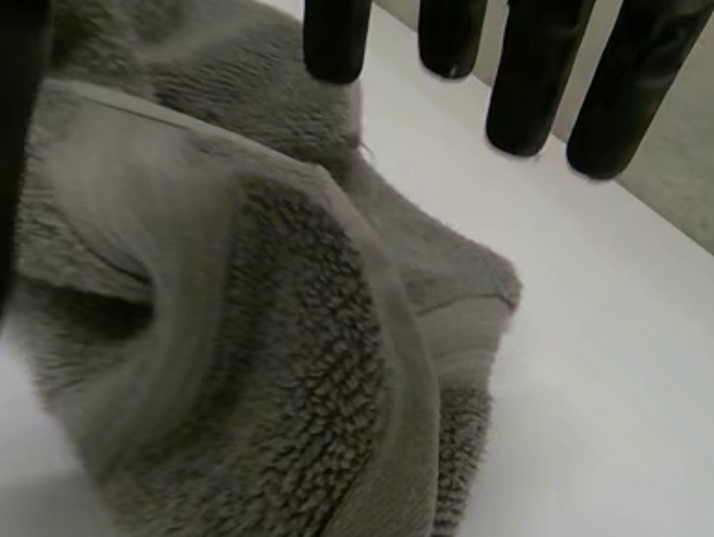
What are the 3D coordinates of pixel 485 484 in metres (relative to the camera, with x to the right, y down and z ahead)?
(0.056, 0.095, 0.320)

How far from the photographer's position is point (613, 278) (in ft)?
1.577

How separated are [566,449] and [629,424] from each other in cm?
4.8

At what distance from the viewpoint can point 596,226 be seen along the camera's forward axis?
532 mm

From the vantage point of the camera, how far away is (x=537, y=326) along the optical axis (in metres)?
0.412

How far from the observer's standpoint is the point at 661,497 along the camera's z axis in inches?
13.56

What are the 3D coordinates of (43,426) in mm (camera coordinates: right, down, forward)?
(-122, 61, 272)

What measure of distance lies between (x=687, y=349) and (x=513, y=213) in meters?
0.138

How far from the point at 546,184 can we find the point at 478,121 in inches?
3.38

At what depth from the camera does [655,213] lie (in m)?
0.591

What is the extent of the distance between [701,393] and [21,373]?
357 millimetres

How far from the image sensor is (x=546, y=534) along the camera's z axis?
0.308m

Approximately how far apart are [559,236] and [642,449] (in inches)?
6.91

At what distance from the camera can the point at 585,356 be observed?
406 mm

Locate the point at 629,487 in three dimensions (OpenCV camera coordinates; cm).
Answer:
(12.8, 10.3, 34.3)

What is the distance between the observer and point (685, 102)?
60.0 cm

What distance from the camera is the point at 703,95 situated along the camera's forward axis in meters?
0.590
